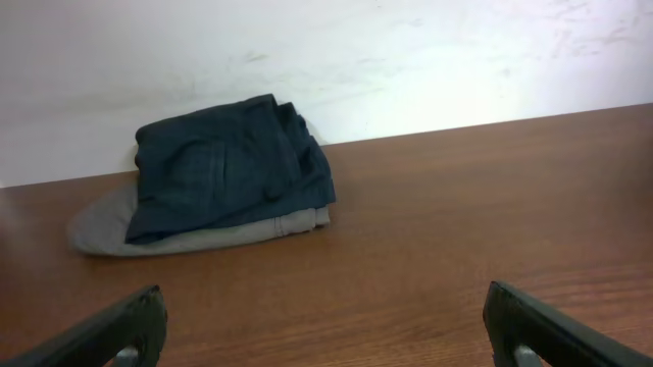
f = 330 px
Roughly how far is the white wall at pixel (409,61) from the point at (281,121) in the actual scene?
[a] 42.4cm
[b] 8.8cm
[c] 14.8cm
[d] 25.1cm
Answer: d
Work out how far the white wall at pixel (409,61) is from the camera's viewpoint.
[a] 169.0cm
[b] 82.6cm
[c] 118.1cm
[d] 57.8cm
Answer: d
How distant is the point at (610,272) from the point at (472,339)?
[a] 3.1cm
[b] 16.4cm
[c] 9.4cm
[d] 5.4cm
Answer: b
What distance is the point at (17,237) from the camera at?
[a] 45.7cm
[b] 22.2cm
Answer: a
How far from the point at (17,237) is the point at (56,29)?
[a] 21.2cm
[b] 31.1cm
Answer: b
In this picture, how far from the camera is the point at (610,272)?
[a] 120.9cm
[b] 237.9cm
[c] 31.2cm
[d] 61.4cm
Answer: c
Give me the range from the camera to the point at (472,339).
[a] 26.7cm
[b] 46.3cm
Answer: a
